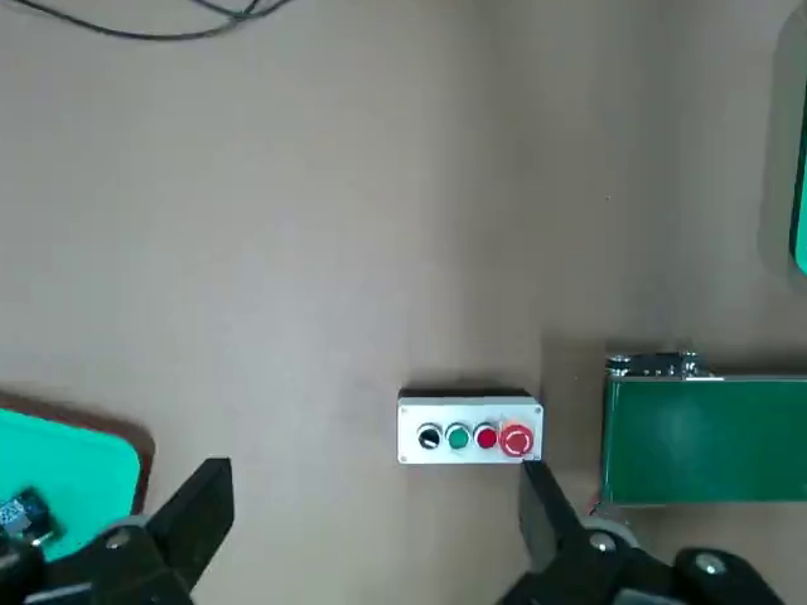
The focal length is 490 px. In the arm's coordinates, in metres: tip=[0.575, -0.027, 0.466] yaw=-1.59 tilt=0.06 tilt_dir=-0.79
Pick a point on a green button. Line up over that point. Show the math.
Green button: pixel (458, 434)
Spot straight below the gripper: (391, 317)
Offset right in the picture ~ 0.076 m
Offset up in the picture ~ -0.129 m
Picture right, in the arm's axes = (cos(yaw), sin(yaw)) = (cos(-1.59), sin(-1.59)) = (-0.019, -1.000)
Picture up, in the arm's axes = (-sin(yaw), cos(yaw)) = (1.000, -0.019)
Move = offset right * picture right + offset up * picture up = 0.076 * (-0.019, -1.000) + (-0.129) * (1.000, -0.019) = (-0.130, -0.074) m
Target = tip + move = (0.575, -0.027) + (-0.130, -0.074) = (0.445, -0.101) m
Distance to move = sqrt((-0.130)**2 + (-0.074)**2) = 0.150 m
Lined up before the move (within 0.02 m)? 0.150 >= 0.02, so no
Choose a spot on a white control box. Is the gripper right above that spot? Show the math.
White control box: pixel (486, 429)
Spot straight below the gripper: (391, 317)
Offset right in the picture ~ 0.108 m
Offset up in the picture ~ -0.123 m
Picture right, in the arm's axes = (cos(yaw), sin(yaw)) = (cos(-1.59), sin(-1.59)) = (-0.019, -1.000)
Picture up, in the arm's axes = (-sin(yaw), cos(yaw)) = (1.000, -0.019)
Move = offset right * picture right + offset up * picture up = 0.108 * (-0.019, -1.000) + (-0.123) * (1.000, -0.019) = (-0.125, -0.106) m
Target = tip + move = (0.575, -0.027) + (-0.125, -0.106) = (0.450, -0.133) m
Distance to move = sqrt((-0.125)**2 + (-0.106)**2) = 0.164 m
Lined up (within 0.02 m)? 0.164 >= 0.02, so no
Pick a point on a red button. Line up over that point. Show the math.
Red button: pixel (517, 440)
Spot straight below the gripper: (391, 317)
Offset right in the picture ~ 0.143 m
Offset up in the picture ~ -0.134 m
Picture right, in the arm's axes = (cos(yaw), sin(yaw)) = (cos(-1.59), sin(-1.59)) = (-0.019, -1.000)
Picture up, in the arm's axes = (-sin(yaw), cos(yaw)) = (1.000, -0.019)
Move = offset right * picture right + offset up * picture up = 0.143 * (-0.019, -1.000) + (-0.134) * (1.000, -0.019) = (-0.137, -0.140) m
Target = tip + move = (0.575, -0.027) + (-0.137, -0.140) = (0.438, -0.167) m
Distance to move = sqrt((-0.137)**2 + (-0.140)**2) = 0.196 m
Lined up before the move (within 0.02 m)? 0.196 >= 0.02, so no
